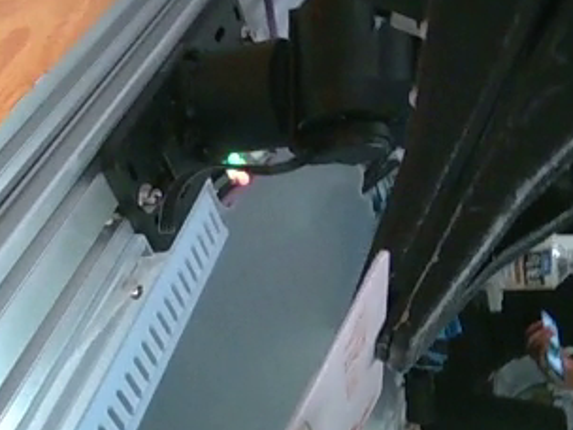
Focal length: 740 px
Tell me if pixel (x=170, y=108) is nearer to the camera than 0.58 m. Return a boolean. True
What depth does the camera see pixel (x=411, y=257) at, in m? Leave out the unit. 0.124
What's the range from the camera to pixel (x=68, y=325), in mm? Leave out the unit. 333
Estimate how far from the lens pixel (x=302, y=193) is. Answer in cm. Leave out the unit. 62.2
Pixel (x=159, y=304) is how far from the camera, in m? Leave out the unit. 0.399
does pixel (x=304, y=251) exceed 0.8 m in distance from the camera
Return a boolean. False
